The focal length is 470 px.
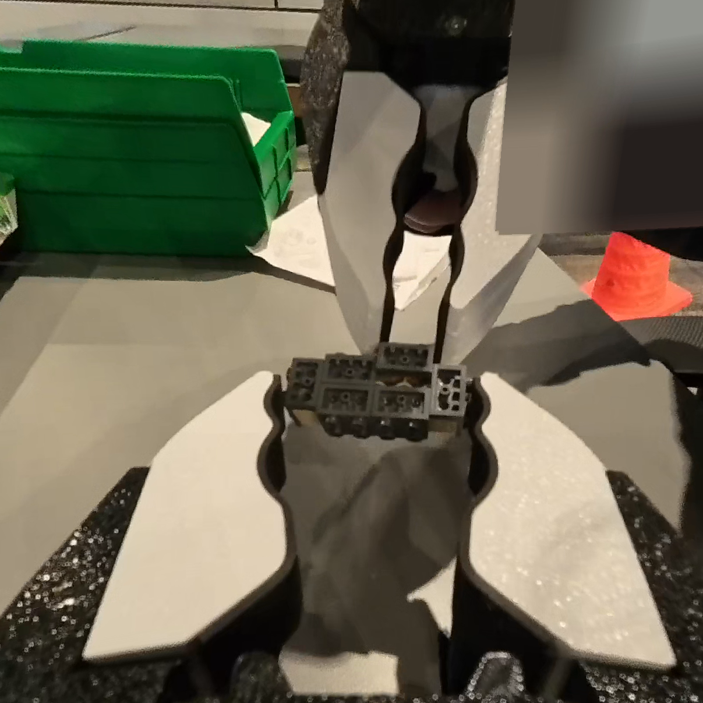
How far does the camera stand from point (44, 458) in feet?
0.746

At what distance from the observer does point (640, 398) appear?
0.268m

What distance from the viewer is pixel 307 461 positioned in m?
0.226

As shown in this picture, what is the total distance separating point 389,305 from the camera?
14.3 cm

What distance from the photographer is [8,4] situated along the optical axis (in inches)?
129.16

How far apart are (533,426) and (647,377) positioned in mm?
236

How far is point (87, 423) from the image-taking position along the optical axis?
247 mm

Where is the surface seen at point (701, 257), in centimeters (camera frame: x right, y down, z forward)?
(20.2, -5.3, 26.9)

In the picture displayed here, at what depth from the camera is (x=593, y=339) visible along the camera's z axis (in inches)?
12.60

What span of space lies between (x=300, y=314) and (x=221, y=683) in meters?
0.291

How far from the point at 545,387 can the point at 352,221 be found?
0.602 ft

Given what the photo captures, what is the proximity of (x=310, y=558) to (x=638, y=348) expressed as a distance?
0.263 metres

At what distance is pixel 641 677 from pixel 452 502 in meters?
0.155

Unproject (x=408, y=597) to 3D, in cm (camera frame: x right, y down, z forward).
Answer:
(2.2, 9.4, 16.8)

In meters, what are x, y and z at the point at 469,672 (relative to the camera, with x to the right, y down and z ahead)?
(0.040, 0.109, 0.145)

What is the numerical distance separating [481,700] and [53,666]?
0.174 ft

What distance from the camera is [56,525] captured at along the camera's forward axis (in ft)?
0.643

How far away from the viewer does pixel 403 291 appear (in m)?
0.361
